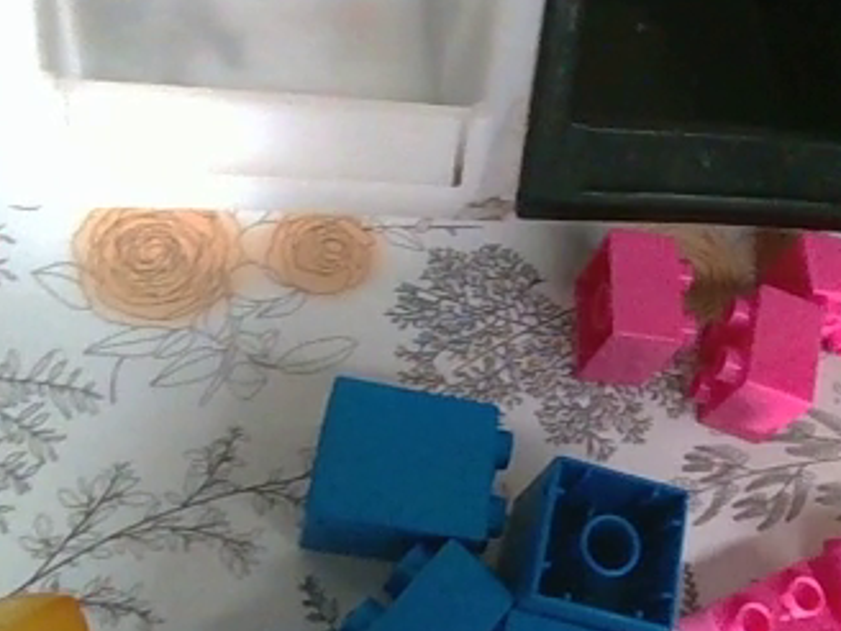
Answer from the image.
- Which way, right or left, should you tell someone standing behind the camera and facing the same way to turn so the pink brick @ (632,321) is straight ahead?
- right
- If this photo were cropped to just its left half, would most of the pink brick @ (632,321) survive the crop?
- no
